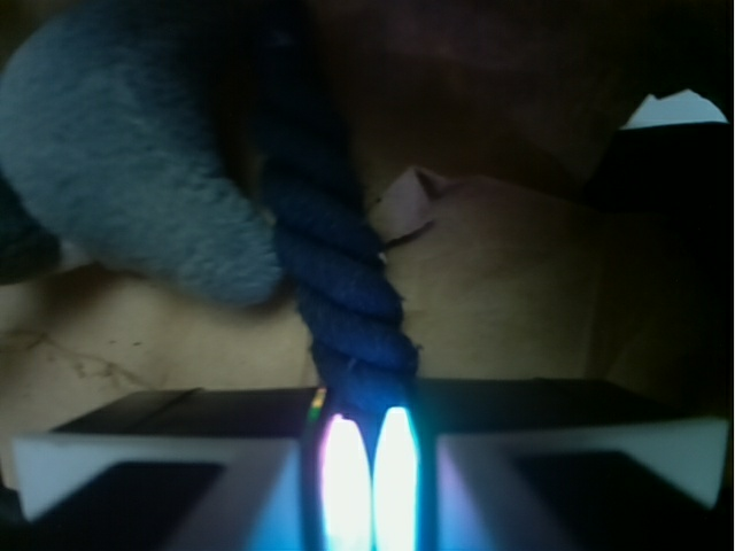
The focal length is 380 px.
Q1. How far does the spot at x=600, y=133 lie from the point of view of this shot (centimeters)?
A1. 7.0 centimeters

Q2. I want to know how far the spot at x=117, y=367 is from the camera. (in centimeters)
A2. 7.9 centimeters

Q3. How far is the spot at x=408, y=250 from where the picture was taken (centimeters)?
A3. 7.5 centimeters

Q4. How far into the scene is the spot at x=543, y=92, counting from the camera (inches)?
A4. 2.8 inches

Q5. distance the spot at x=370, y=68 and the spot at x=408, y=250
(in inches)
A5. 1.5 inches

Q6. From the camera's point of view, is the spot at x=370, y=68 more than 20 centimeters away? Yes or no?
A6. no

